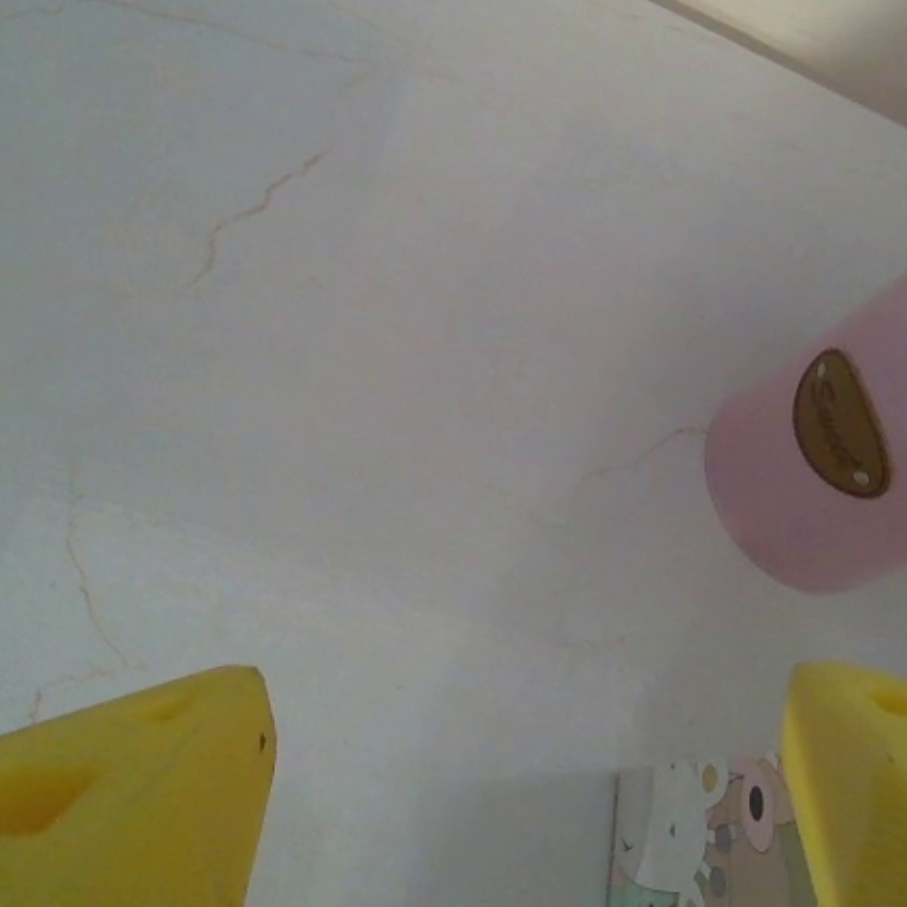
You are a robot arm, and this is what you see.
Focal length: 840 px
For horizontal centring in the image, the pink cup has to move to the left.
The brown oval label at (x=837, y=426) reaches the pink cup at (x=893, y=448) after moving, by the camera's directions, 1.2cm right, 0.7cm down and 1.9cm back.
